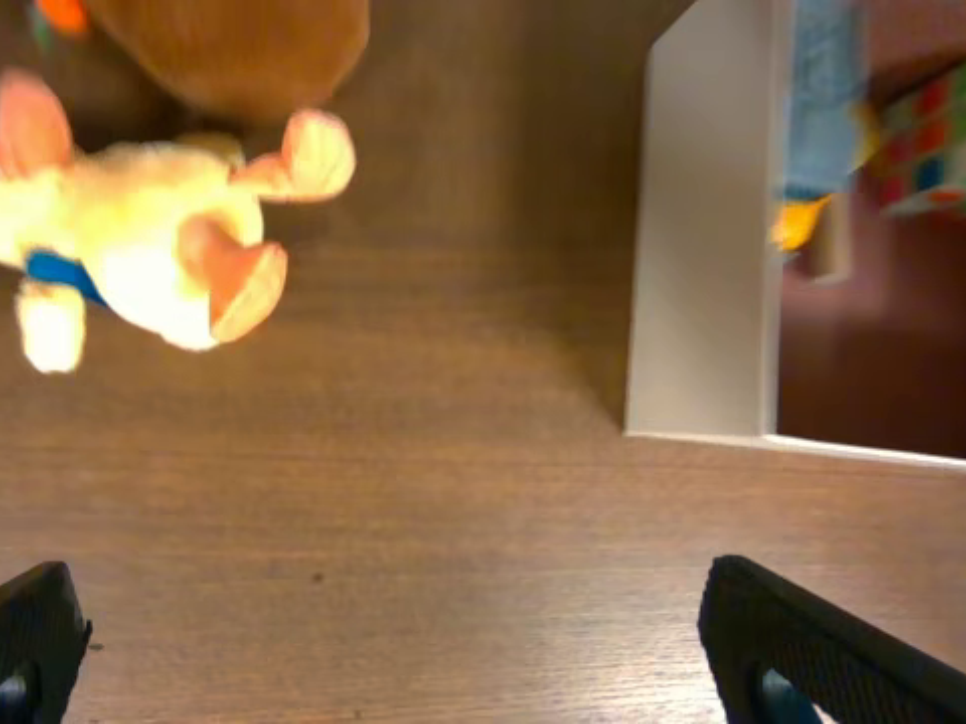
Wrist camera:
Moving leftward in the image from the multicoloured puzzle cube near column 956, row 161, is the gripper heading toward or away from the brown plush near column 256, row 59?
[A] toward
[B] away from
A
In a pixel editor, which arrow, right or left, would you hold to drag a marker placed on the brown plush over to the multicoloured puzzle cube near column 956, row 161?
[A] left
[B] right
B
